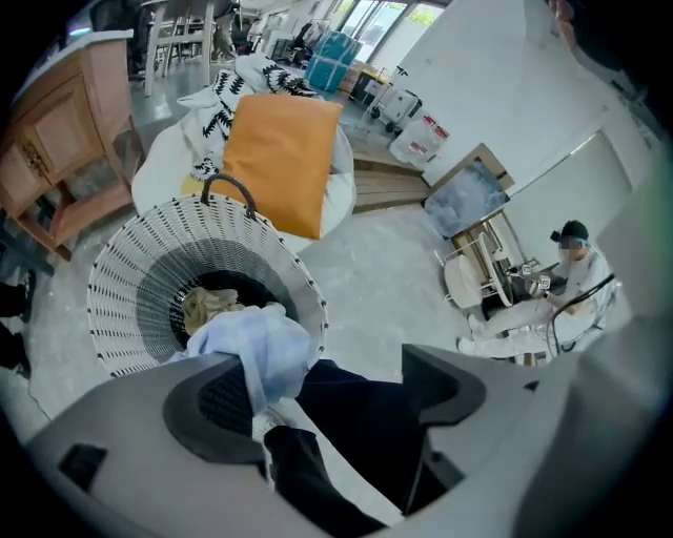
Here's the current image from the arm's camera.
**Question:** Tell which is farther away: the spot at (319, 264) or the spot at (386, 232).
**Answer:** spot at (386, 232)

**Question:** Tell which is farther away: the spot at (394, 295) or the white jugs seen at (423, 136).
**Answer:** white jugs seen at (423, 136)

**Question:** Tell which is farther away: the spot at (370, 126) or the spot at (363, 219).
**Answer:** spot at (370, 126)

